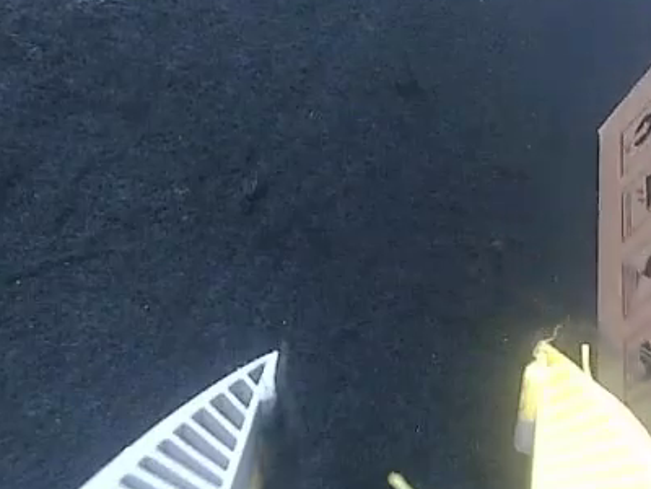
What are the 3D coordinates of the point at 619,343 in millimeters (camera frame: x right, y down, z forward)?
(98, 33, 242)

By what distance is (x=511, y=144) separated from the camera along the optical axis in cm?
31.0

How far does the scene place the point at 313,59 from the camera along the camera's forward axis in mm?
309

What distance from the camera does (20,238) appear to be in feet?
0.743

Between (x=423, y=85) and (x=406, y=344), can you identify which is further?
(x=423, y=85)

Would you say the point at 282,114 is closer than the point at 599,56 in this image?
Yes

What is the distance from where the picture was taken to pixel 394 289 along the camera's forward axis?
251 millimetres

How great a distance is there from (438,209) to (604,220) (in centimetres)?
7.0

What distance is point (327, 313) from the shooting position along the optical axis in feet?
0.782

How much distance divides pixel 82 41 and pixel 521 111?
183 mm

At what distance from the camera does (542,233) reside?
284 mm

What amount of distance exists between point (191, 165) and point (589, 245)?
0.156m

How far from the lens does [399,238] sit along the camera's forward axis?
0.265 metres

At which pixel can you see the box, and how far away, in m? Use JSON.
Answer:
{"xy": [650, 279], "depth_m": 0.237}

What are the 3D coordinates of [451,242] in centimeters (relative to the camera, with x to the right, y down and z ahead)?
(4.6, -0.1, 27.0)

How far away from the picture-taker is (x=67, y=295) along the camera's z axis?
0.720ft

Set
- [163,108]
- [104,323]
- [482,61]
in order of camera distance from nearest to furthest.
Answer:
[104,323], [163,108], [482,61]

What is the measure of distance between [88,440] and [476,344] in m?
0.125
